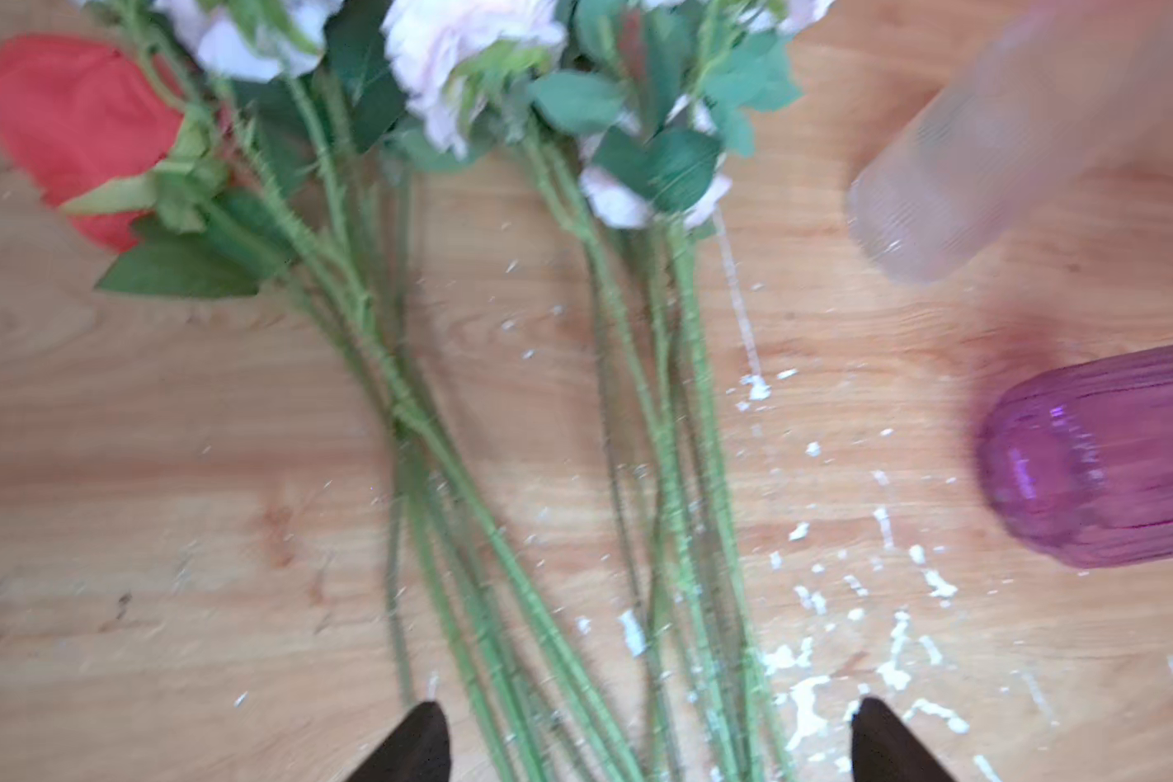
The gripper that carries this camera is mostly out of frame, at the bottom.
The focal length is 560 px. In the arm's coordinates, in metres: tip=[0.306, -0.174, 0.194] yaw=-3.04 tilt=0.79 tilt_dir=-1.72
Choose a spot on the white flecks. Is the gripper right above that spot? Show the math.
White flecks: pixel (809, 699)
Going straight down, the gripper lands at: (550, 646)
Offset right in the image ≈ 0.131 m
Offset up in the image ≈ -0.027 m
Image right, in the arm's axes = (cos(yaw), sin(yaw)) = (cos(-3.04), sin(-3.04)) = (-0.995, -0.101)
Image up, in the arm's axes = (-sin(yaw), cos(yaw)) = (0.101, -0.995)
Move = offset right * image right + offset up * image up = 0.131 * (-0.995, -0.101) + (-0.027) * (0.101, -0.995) = (-0.133, 0.014) m
Goal = tip + move = (0.306, -0.174) + (-0.133, 0.014) = (0.173, -0.160) m
Distance to move = sqrt((-0.133)^2 + 0.014^2) = 0.134 m
Lined up (within 0.02 m)? 0.134 >= 0.02, so no
